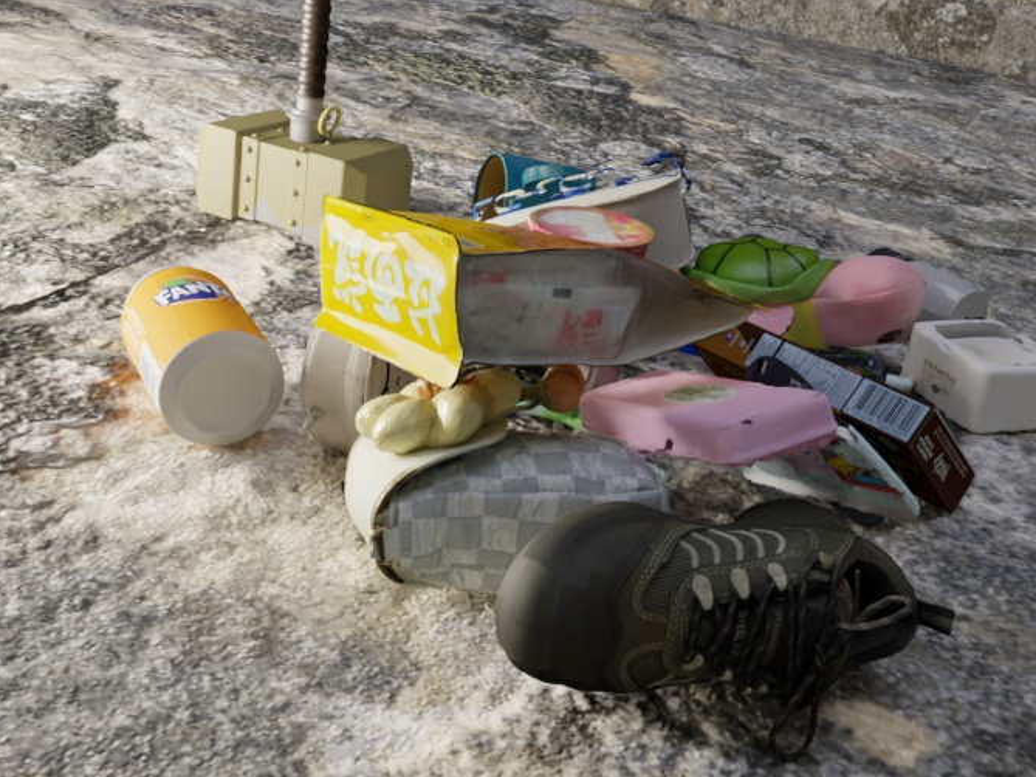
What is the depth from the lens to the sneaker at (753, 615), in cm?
67.7
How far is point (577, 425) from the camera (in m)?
0.968
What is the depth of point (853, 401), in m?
0.952
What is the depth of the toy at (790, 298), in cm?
119.4
